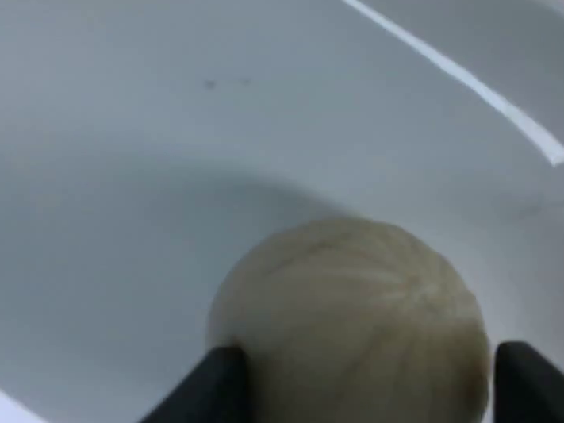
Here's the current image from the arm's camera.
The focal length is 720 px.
the spot at [476, 113] z-depth: 14.4 centimeters.
depth order the spot at [535, 386] vs the spot at [236, 71] - farther: The spot at [236, 71].
the spot at [40, 259] camera depth: 17.0 centimeters.
est. distance the spot at [236, 71] to the spot at [535, 386]: 9.2 centimeters.
farther object (the spot at [543, 311] | the spot at [308, 361]): The spot at [543, 311].
